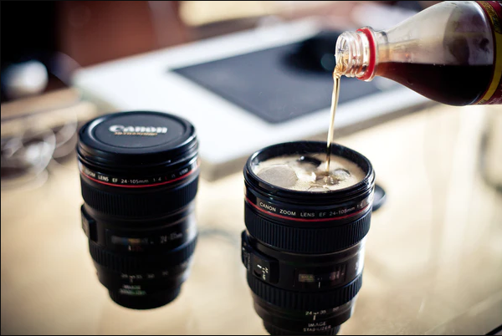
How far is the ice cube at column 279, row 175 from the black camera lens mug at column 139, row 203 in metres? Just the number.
0.098
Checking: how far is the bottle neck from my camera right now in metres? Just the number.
0.588
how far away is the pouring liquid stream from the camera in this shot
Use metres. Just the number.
0.618
